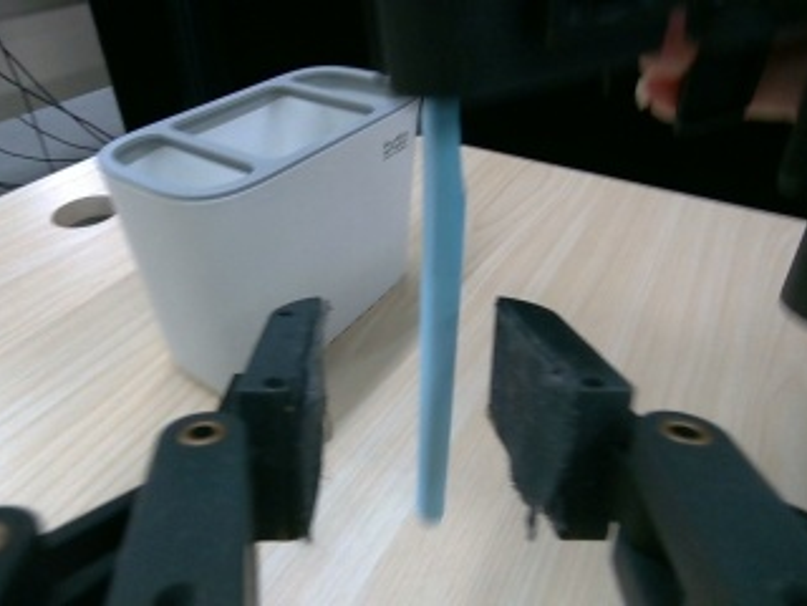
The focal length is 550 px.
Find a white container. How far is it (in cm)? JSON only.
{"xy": [261, 183], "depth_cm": 19.6}
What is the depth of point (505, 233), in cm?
37.2
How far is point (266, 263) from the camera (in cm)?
22.0
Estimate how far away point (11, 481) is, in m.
0.231
